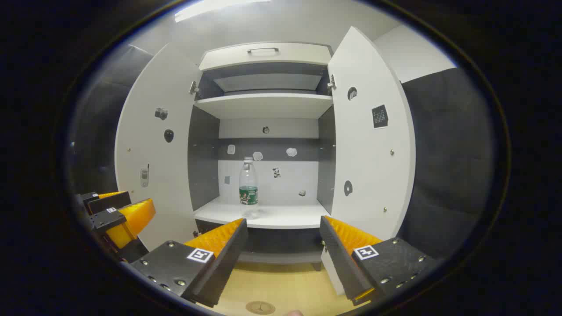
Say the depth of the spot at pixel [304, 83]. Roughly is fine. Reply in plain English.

The spot at pixel [304, 83] sits 58 centimeters from the camera.

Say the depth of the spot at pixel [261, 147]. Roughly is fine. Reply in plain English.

The spot at pixel [261, 147] sits 65 centimeters from the camera.

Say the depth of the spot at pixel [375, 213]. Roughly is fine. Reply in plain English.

The spot at pixel [375, 213] sits 19 centimeters from the camera.

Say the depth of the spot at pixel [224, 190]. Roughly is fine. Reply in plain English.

The spot at pixel [224, 190] sits 62 centimeters from the camera.

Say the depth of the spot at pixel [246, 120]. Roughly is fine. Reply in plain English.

The spot at pixel [246, 120] sits 65 centimeters from the camera.

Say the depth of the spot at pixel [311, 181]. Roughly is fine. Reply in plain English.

The spot at pixel [311, 181] sits 65 centimeters from the camera.

